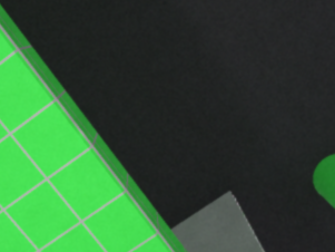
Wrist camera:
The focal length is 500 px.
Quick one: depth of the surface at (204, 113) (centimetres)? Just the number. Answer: 91.5
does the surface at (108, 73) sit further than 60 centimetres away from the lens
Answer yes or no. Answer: Yes
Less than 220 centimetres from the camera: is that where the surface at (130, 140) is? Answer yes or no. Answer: Yes
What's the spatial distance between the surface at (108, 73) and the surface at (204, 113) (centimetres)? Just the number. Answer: 18.7
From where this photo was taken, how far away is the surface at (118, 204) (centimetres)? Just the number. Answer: 23.0
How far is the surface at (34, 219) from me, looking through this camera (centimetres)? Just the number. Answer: 22.9
